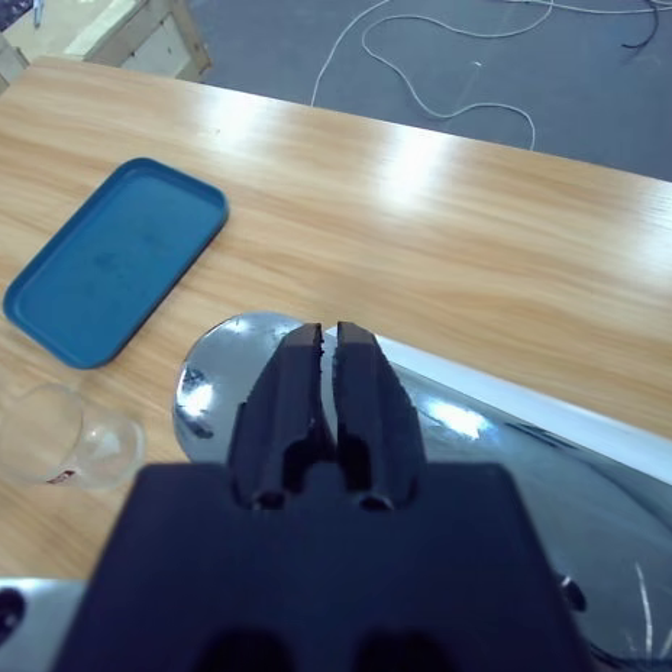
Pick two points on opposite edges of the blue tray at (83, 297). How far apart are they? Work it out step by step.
Physical span ≈ 23.6 cm
Edges: (42, 344), (184, 174)
Span in pixels = sqrt((184 - 42)^2 + (344 - 174)^2) = 222 px
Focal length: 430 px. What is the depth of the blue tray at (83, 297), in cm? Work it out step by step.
Depth = focal length * physical span / span in pixels = 430 * 23.6 / 222 = 45.7 cm
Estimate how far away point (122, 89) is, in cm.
56.8
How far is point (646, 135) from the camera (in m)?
1.248
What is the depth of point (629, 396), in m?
0.320
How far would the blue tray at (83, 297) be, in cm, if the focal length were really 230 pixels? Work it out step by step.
Depth = focal length * physical span / span in pixels = 230 * 23.6 / 222 = 24.5 cm
